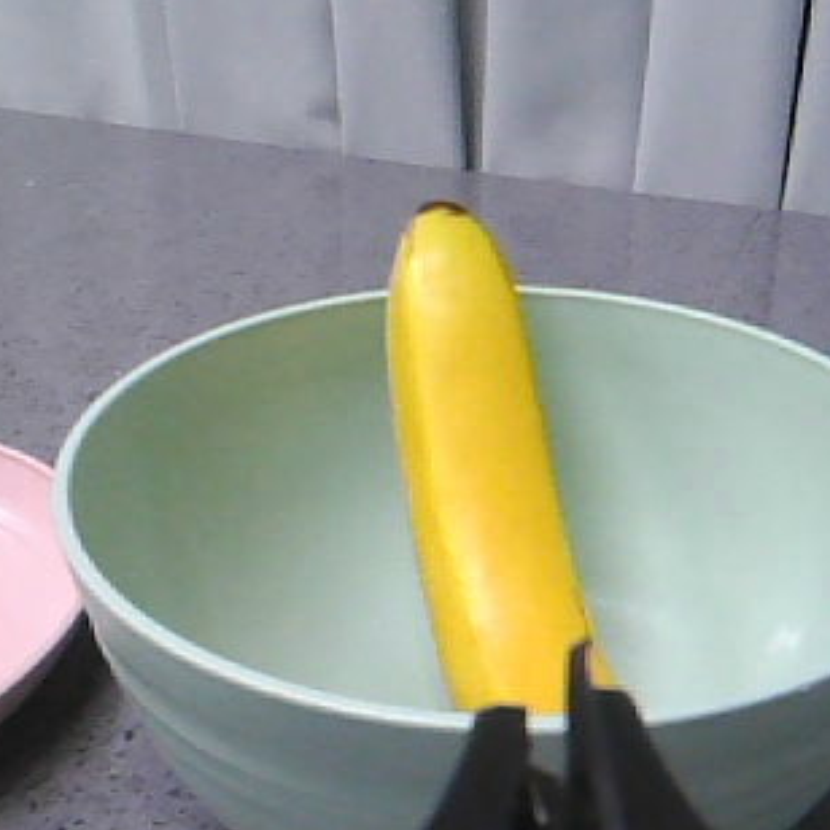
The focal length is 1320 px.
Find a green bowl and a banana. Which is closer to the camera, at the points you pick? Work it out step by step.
Green bowl: pixel (766, 516), depth ≈ 36.2 cm
Banana: pixel (502, 588), depth ≈ 31.3 cm
Compare the depths: 31.3 < 36.2
Closer: banana
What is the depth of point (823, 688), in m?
0.230
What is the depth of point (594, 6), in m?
0.775
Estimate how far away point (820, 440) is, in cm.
34.7
